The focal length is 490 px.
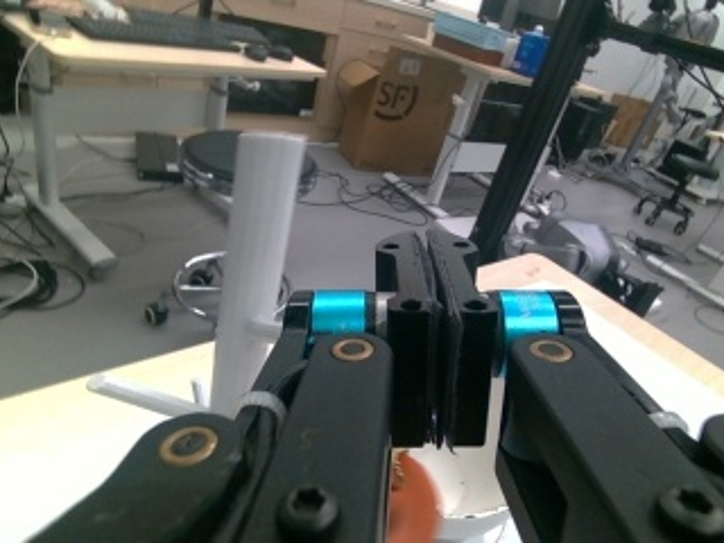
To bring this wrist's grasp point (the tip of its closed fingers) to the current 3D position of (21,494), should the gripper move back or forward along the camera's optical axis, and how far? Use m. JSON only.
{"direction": "forward", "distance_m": 0.177}

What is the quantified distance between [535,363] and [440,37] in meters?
2.25

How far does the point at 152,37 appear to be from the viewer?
1.22 meters

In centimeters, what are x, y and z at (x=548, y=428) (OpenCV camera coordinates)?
(2.4, 2.0, 6.1)

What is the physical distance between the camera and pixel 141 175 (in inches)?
75.23

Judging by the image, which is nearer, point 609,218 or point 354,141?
point 354,141

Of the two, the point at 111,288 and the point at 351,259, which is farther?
the point at 351,259

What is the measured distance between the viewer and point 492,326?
0.268 ft

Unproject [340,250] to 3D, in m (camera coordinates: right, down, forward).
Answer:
(-0.080, -0.081, 1.856)

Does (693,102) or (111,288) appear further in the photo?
(693,102)

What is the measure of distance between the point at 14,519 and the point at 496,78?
2.04 m

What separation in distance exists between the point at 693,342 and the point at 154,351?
209.3 cm

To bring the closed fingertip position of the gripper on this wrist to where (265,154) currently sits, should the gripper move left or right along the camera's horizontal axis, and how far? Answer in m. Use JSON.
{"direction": "left", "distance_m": 0.041}

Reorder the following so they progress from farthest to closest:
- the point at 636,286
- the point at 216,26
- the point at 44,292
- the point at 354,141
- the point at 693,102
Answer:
1. the point at 693,102
2. the point at 354,141
3. the point at 636,286
4. the point at 216,26
5. the point at 44,292

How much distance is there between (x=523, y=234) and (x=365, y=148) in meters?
0.92

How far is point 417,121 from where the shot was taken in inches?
100.49

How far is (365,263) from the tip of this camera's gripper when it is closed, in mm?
1707

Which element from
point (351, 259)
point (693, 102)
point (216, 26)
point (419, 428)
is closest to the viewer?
point (419, 428)

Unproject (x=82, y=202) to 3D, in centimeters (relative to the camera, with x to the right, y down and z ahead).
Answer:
(-96.2, -23.8, 170.6)

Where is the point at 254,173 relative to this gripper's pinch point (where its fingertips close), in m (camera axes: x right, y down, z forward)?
(-0.045, -0.035, 0.032)

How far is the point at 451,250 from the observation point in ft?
0.36

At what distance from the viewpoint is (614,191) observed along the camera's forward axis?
3708 mm

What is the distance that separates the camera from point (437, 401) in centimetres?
8.8

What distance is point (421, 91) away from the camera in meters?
2.46

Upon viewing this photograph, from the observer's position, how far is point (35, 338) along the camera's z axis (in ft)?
3.83

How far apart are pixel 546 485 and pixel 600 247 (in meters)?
2.04

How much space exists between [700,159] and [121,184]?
12.531 feet
